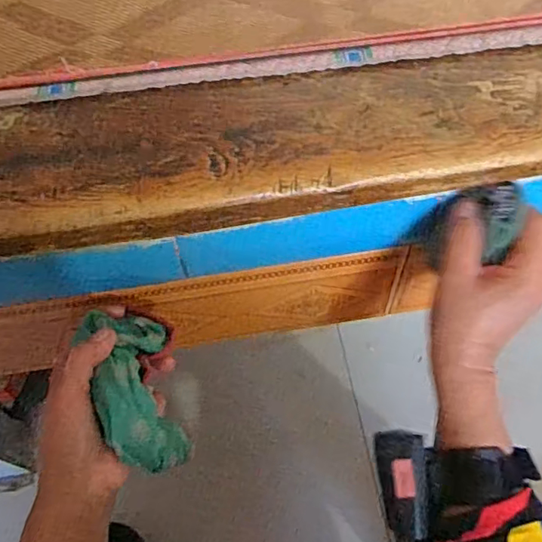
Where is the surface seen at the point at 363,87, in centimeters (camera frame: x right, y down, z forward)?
(6.7, -13.2, 39.3)

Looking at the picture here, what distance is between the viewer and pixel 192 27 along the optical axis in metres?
0.456

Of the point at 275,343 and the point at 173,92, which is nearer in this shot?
the point at 173,92

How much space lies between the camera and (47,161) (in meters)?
0.364

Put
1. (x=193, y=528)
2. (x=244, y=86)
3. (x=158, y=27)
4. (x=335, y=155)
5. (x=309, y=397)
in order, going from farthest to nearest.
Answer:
(x=309, y=397)
(x=193, y=528)
(x=158, y=27)
(x=244, y=86)
(x=335, y=155)

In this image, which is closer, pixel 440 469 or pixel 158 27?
pixel 440 469

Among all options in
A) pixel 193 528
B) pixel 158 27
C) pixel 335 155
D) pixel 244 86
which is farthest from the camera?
pixel 193 528

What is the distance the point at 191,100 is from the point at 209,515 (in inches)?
28.11

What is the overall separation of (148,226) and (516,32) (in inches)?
11.92

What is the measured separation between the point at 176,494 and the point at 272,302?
0.522 m

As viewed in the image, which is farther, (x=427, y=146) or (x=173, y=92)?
(x=173, y=92)

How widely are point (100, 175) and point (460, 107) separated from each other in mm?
249

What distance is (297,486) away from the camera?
2.985ft

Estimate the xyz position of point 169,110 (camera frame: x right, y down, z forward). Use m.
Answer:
(-0.072, -0.113, 0.385)

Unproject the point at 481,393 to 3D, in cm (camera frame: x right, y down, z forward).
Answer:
(14.5, 8.5, 37.6)

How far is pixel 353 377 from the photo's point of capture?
1.008 metres

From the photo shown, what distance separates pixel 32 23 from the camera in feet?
1.489

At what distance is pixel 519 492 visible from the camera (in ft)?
1.164

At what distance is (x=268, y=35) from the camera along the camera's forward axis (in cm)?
44.3

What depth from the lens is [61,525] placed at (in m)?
0.360

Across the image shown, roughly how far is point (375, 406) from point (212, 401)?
0.299 metres

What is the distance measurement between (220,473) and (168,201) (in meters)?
0.673

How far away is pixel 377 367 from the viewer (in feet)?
3.289
